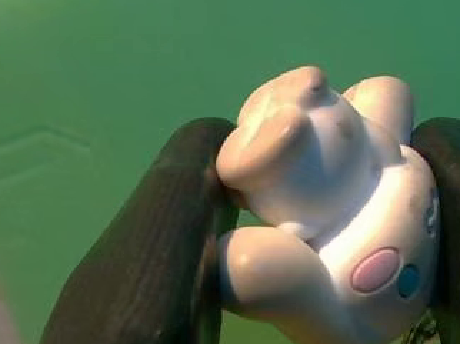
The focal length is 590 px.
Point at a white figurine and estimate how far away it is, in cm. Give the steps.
Pixel: (337, 269)
Edges: (256, 215), (437, 210)
Apparent size = √((437 - 256)² + (215 - 210)²) = 181 px
Real size ≈ 2.4 cm
Distance from the camera = focal length × real size / apparent size = 590 × 2.4 / 181 = 7.8 cm
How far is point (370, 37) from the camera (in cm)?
12.1
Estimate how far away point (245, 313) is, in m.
0.071
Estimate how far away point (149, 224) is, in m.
0.069
